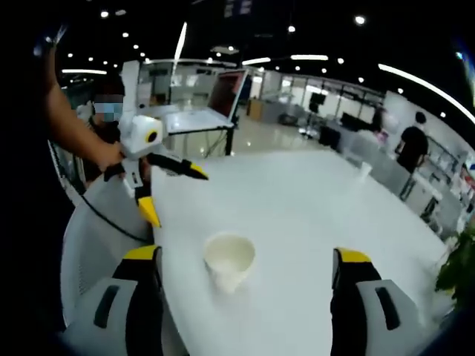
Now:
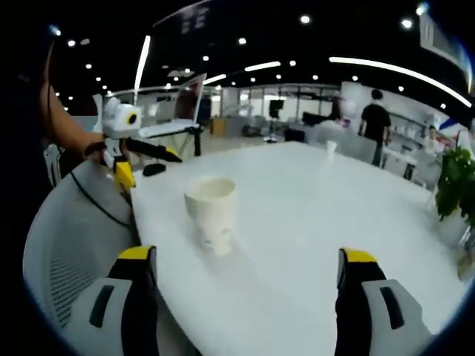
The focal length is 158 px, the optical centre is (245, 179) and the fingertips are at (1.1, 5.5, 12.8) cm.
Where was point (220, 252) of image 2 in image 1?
[231, 290]
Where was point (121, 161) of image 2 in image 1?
[142, 196]
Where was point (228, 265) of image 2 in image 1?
[237, 303]
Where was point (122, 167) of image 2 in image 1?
[144, 204]
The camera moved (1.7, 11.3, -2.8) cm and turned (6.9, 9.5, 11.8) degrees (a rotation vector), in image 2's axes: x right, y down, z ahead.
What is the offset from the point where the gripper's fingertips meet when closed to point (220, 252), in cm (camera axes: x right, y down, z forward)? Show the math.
Same point in image 1: (231, 290)
Lens distortion: too large to triangulate
Depth by eye: about 23.4 cm
Right of the camera: about -4.0 cm
Down from the camera: about 11.8 cm
From the fingertips = (right, down, depth) - fingertips = (-4.0, 11.8, 23.4) - (1.1, 5.5, 12.8) = (-5.1, 6.3, 10.6) cm
Between the fingers? no
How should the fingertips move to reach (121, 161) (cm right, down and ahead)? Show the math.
Same point in image 1: (142, 196)
Lens distortion: too large to triangulate
Depth by eye: about 18.8 cm
Right of the camera: about -19.4 cm
Down from the camera: about -2.9 cm
From the fingertips = (right, down, depth) - fingertips = (-19.4, -2.9, 18.8) - (1.1, 5.5, 12.8) = (-20.5, -8.4, 6.0) cm
Between the fingers? no
